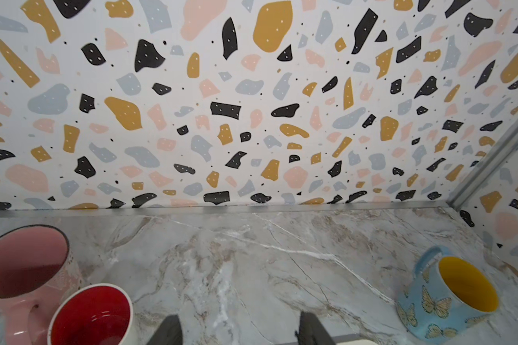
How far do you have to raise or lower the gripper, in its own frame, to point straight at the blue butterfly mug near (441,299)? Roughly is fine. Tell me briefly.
Move 23 cm down.
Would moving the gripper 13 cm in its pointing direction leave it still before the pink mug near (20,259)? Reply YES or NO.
YES.
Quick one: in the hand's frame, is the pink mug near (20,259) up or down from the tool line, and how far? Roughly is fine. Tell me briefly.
It's 14 cm down in the gripper's frame.
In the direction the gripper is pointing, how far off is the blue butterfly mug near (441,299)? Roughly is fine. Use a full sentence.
The along-axis distance from the fingertips to the blue butterfly mug near (441,299) works out to 20 cm.
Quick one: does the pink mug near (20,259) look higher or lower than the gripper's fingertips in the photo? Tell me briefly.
In the photo, the pink mug near (20,259) appears higher than the gripper's fingertips.
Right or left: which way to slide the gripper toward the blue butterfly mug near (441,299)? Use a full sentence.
Measured against the claw, the blue butterfly mug near (441,299) lies right.
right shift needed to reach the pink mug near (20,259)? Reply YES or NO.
NO.
